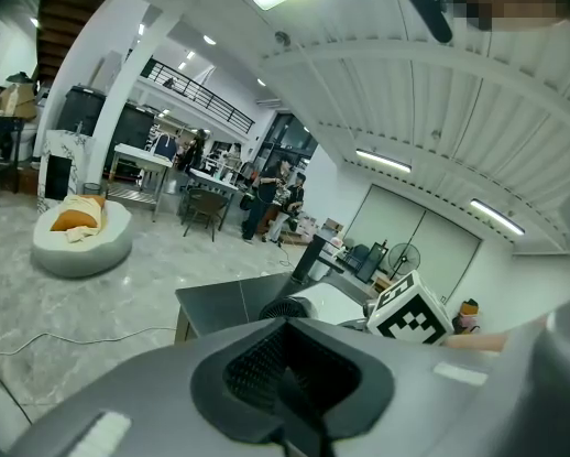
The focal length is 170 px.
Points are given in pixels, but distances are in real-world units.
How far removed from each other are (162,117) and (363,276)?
947.4 centimetres

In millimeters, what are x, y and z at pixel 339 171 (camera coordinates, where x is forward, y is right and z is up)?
(4984, 1707, 1827)

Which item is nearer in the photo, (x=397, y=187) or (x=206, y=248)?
(x=206, y=248)

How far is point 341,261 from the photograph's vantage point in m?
4.489

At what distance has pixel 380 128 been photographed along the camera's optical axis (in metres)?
2.498

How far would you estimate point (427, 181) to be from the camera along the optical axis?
3.021 m

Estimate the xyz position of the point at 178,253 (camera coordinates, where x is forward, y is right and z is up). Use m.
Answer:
(1.580, -1.125, -0.256)

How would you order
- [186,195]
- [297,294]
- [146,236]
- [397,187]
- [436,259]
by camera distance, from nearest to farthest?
1. [297,294]
2. [146,236]
3. [186,195]
4. [436,259]
5. [397,187]

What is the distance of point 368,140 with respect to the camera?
3.063 meters

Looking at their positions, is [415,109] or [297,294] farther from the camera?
[415,109]

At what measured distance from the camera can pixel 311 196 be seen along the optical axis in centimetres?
534.2

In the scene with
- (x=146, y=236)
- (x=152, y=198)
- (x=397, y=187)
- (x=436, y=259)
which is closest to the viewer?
(x=146, y=236)

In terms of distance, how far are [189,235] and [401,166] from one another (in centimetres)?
370.1

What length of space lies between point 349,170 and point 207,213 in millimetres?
4390

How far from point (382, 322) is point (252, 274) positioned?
194.5 centimetres

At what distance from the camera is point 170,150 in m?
2.044

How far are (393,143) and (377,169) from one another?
1.682 meters

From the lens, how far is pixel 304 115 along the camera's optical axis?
3.086 meters

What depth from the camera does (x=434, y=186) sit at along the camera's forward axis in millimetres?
3001

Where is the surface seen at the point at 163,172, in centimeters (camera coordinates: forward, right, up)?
(178.0, -151.7, 71.9)

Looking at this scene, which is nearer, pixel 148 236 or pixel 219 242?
pixel 148 236

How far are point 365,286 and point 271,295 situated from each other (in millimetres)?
3923

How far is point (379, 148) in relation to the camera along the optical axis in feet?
10.139
